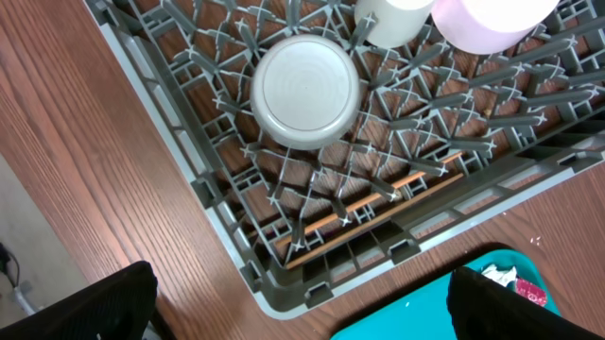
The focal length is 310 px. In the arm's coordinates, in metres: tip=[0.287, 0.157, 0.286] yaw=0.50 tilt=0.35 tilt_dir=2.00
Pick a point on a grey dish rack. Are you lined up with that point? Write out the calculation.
Grey dish rack: at (551, 152)
Where the gripper would land: (296, 174)
Error right in the image: about 0.276 m
Error up in the image: about 0.033 m
Image right, in the arm's axes = (cos(yaw), sin(yaw)) = (cos(0.50), sin(0.50)) = (0.878, 0.479)
Image up, in the arm's axes = (-sin(yaw), cos(yaw)) = (-0.479, 0.878)
Move = error right * image right + error up * image up = 0.276 * (0.878, 0.479) + 0.033 * (-0.479, 0.878) = (0.227, 0.161) m
Goal = tip + move = (0.287, 0.157) + (0.227, 0.161) = (0.514, 0.318) m
Distance to move = sqrt(0.227^2 + 0.161^2) = 0.278 m
Lined up (within 0.02 m)? 0.278 >= 0.02, so no
